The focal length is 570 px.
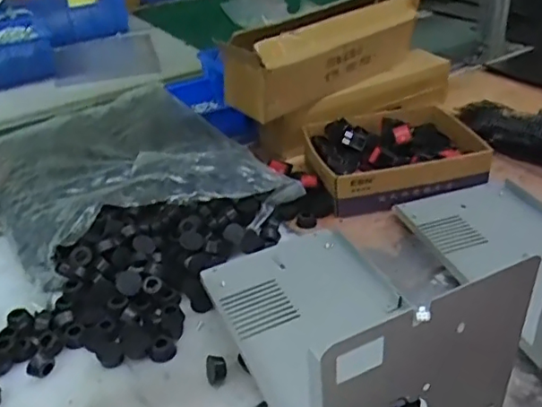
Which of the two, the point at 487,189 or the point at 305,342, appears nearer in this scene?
the point at 305,342

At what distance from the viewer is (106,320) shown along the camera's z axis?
0.554m

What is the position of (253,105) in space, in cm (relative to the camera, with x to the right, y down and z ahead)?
(-2.3, -12.5, 72.9)

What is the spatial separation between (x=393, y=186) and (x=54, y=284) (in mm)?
389

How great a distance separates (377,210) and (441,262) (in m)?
0.117

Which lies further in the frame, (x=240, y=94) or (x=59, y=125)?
(x=59, y=125)

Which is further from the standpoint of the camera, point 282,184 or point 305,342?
point 282,184

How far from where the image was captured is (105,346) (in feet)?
1.755

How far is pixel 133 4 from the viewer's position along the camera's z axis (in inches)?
60.32

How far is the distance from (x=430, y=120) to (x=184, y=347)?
1.459ft

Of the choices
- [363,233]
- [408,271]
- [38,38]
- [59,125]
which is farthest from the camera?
[38,38]

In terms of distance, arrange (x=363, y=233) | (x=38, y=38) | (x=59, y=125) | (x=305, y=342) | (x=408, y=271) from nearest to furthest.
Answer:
(x=305, y=342)
(x=408, y=271)
(x=363, y=233)
(x=59, y=125)
(x=38, y=38)

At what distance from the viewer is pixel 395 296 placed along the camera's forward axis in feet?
1.733

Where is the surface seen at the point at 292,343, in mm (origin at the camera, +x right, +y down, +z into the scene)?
(19, 124, 502)

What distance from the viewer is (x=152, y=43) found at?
1272 mm

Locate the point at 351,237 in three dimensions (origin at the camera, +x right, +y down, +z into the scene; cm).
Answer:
(9.3, 3.9, 65.6)

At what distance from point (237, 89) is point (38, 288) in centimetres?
33.0

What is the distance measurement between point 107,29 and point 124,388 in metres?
1.015

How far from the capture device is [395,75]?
0.847 m

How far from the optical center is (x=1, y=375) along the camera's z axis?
52.3cm

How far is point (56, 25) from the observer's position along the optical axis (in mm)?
1327

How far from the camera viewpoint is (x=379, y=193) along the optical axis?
2.210 feet

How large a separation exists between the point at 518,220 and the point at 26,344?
0.511m
